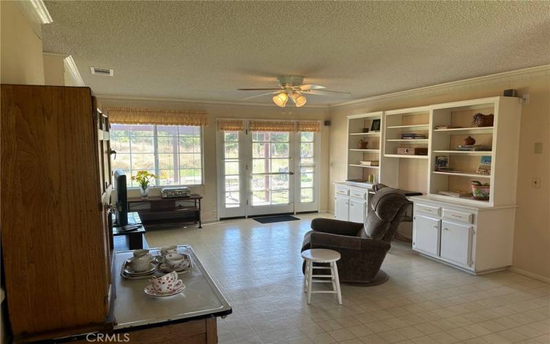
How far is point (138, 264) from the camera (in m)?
1.995
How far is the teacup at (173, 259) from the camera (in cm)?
209.4
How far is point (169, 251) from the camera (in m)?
2.234
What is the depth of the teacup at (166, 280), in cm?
171.1
